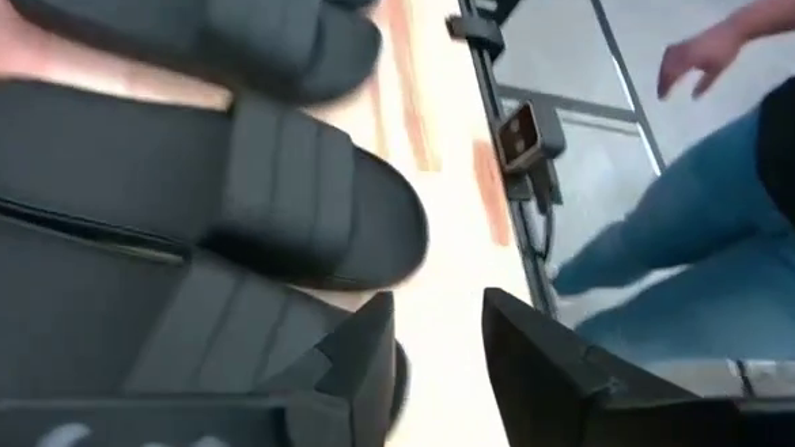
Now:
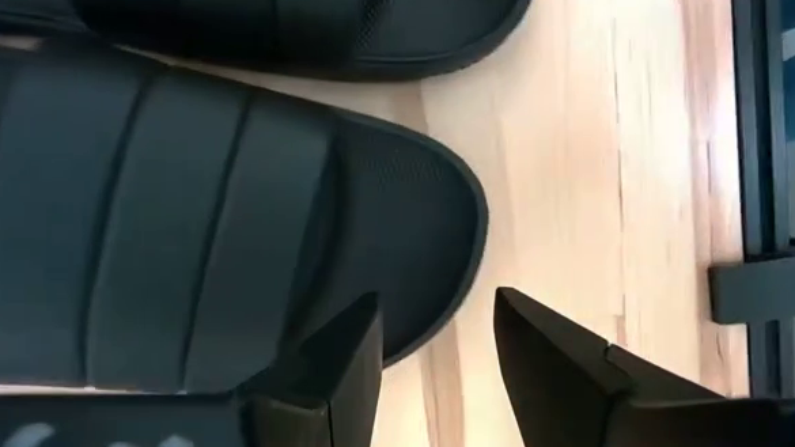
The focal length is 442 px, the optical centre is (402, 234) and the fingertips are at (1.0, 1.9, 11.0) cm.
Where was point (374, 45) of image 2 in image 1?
[347, 267]
